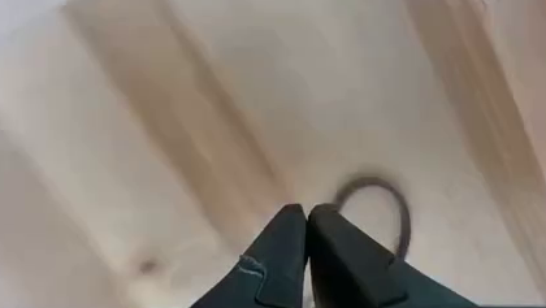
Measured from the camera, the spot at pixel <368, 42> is 12.0 cm away.
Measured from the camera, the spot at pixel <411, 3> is 11.9 cm away.
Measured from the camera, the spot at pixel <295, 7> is 11.5 cm away.
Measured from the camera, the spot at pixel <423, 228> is 13.5 cm away.
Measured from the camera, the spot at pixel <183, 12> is 11.2 cm away.
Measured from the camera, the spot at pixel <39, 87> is 11.2 cm away.
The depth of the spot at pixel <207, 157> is 12.2 cm.
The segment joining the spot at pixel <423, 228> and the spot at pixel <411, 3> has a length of 6.8 cm.
